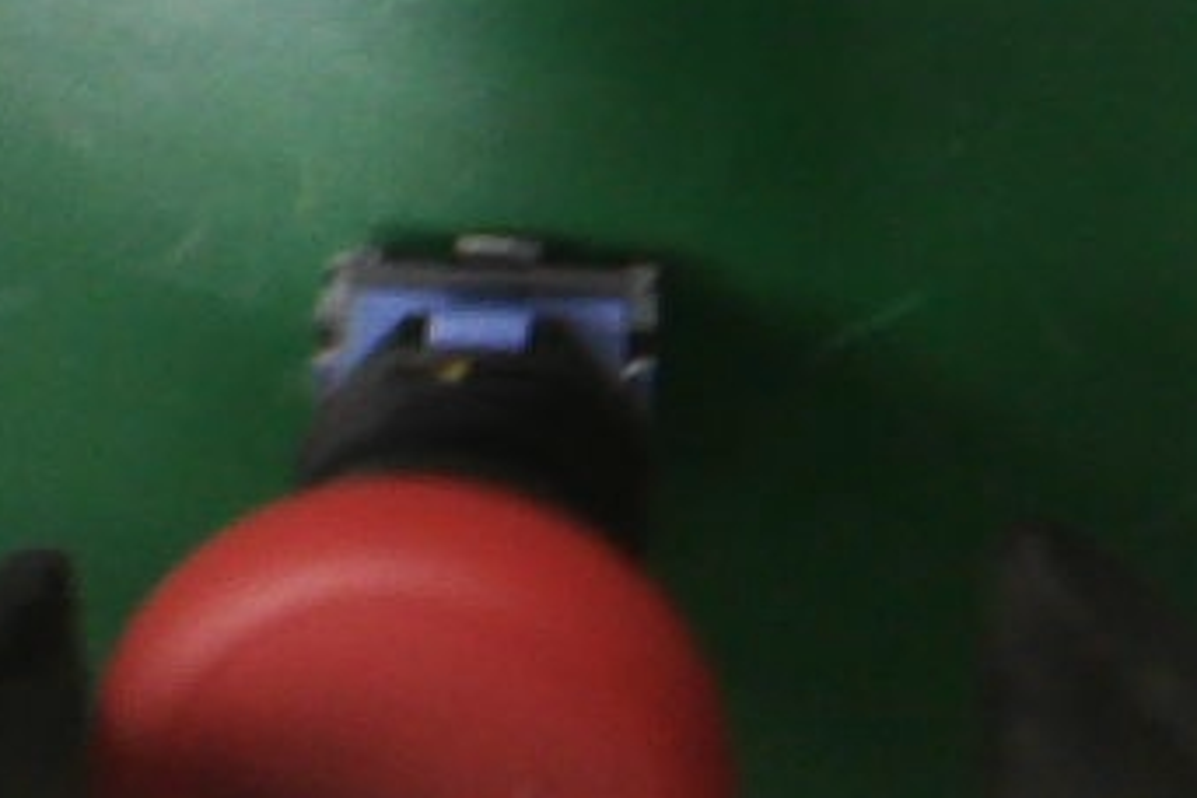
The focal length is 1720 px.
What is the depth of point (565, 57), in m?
0.164
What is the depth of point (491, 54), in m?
0.164
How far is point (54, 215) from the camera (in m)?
0.169
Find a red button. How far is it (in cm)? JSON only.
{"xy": [414, 750], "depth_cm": 9.3}
